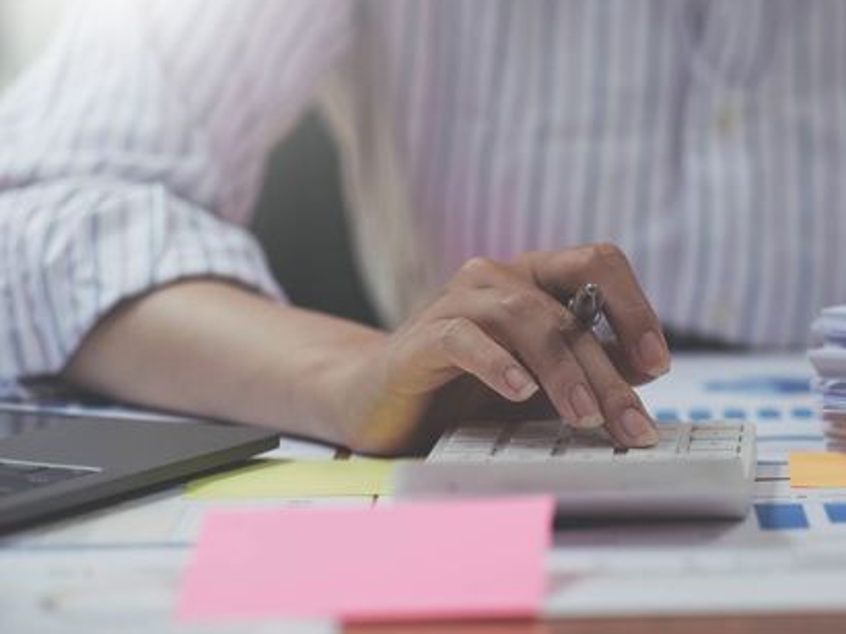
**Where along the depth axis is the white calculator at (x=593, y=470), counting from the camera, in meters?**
Approximately 0.556 meters

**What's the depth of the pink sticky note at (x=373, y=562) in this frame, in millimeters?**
Approximately 510 millimeters

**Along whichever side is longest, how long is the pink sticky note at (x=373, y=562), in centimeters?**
Approximately 8.2 centimeters

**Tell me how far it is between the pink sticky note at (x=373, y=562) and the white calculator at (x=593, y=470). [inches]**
Approximately 2.7 inches

